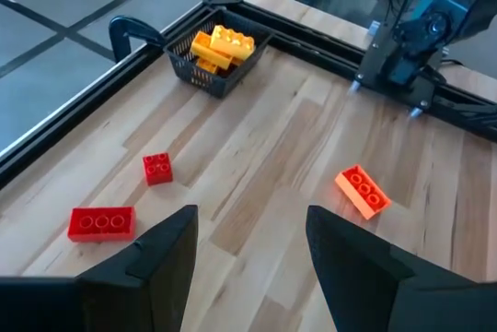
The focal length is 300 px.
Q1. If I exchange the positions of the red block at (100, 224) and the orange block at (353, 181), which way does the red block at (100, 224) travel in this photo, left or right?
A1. Right.

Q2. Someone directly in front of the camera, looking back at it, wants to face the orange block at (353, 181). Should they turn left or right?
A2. Left.

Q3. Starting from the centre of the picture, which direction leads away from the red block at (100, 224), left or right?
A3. Right.

